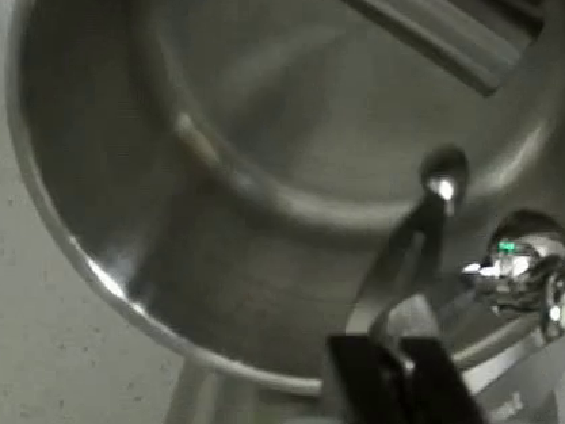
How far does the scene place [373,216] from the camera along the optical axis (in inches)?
13.72

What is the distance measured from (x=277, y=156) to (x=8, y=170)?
0.15 m

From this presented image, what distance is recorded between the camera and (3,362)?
487 millimetres

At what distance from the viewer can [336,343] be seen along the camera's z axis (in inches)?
6.41

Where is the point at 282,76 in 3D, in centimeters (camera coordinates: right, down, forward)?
(-0.1, -4.4, 33.3)

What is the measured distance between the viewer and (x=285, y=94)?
335mm

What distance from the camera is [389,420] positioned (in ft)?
0.45

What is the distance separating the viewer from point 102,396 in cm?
48.2

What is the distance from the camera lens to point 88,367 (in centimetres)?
47.4

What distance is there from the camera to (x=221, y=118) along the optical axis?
340 millimetres

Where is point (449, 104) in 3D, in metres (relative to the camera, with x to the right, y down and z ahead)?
(0.052, -0.034, 0.327)

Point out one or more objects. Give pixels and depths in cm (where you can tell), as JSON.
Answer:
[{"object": "silver pot", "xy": [270, 137], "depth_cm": 34.2}, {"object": "measuring spoons", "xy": [530, 264]}]

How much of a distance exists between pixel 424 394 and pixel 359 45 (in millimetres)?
196

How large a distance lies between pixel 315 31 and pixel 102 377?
226 millimetres
